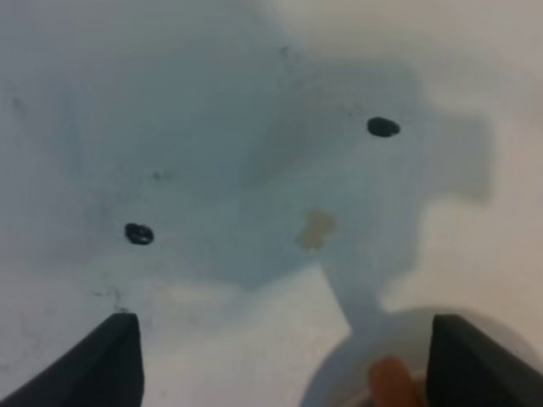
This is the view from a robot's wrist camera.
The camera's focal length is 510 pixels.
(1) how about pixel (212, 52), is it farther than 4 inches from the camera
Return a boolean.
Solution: true
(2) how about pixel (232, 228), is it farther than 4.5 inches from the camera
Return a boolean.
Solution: true
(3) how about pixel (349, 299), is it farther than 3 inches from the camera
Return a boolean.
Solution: true
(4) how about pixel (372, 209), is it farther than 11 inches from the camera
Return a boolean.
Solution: false
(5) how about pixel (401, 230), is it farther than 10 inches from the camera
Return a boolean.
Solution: false
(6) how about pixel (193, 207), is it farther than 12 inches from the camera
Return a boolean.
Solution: false
